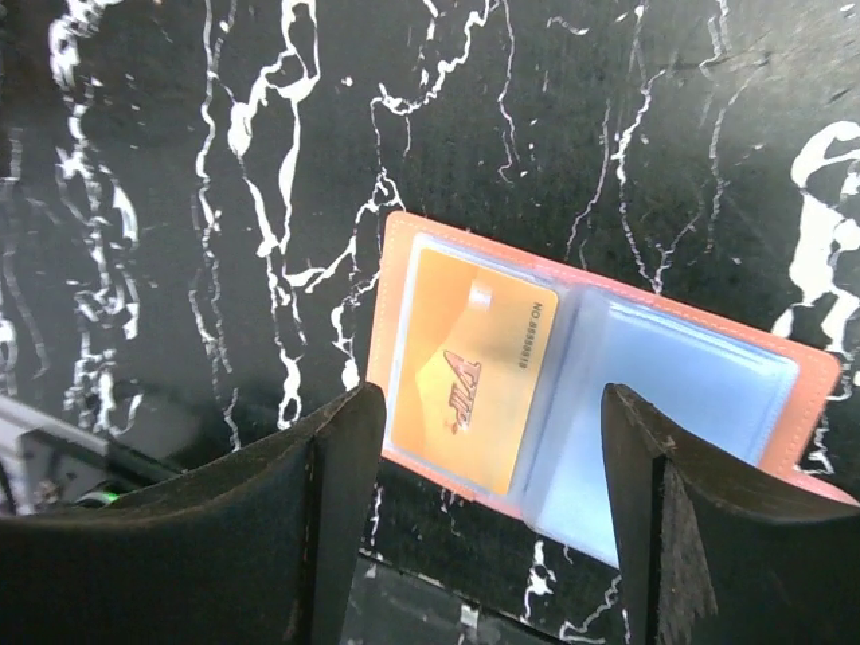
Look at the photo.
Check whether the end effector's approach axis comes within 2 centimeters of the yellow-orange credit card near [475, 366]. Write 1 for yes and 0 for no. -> 0
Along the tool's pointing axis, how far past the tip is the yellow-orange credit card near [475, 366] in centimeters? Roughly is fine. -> Approx. 5 centimeters.
